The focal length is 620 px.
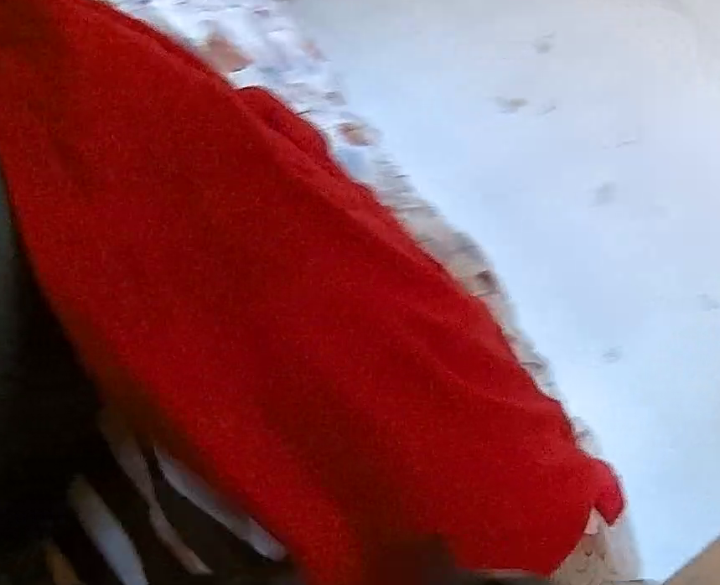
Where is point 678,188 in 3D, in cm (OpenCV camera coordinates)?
(92.6, -33.9, 165.0)

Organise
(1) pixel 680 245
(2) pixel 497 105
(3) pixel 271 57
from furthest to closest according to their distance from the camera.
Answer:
(2) pixel 497 105, (1) pixel 680 245, (3) pixel 271 57

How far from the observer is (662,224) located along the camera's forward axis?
5.388 ft

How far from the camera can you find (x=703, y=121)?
5.467 ft

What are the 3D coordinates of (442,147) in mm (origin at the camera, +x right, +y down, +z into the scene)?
(247, -446, 1847)

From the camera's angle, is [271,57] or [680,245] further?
[680,245]

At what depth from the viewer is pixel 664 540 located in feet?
4.799

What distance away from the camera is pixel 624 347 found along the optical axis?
5.266ft

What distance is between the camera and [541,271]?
5.588 feet

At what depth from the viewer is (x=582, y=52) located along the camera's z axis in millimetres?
1802

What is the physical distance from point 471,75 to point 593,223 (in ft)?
1.986

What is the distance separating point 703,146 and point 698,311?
20.41 inches

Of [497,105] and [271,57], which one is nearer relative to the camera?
[271,57]

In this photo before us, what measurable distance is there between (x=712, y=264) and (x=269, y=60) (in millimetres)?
1348

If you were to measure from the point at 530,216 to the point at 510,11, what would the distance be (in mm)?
742

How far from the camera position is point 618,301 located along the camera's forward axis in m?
1.632

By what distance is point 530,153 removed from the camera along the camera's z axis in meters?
1.777

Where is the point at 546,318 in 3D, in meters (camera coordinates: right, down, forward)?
(0.517, 0.062, 1.675)

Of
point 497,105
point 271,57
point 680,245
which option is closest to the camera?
point 271,57

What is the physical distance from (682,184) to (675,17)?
634 mm

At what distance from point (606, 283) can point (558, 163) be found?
0.382 meters

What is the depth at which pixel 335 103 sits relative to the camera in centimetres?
102.2
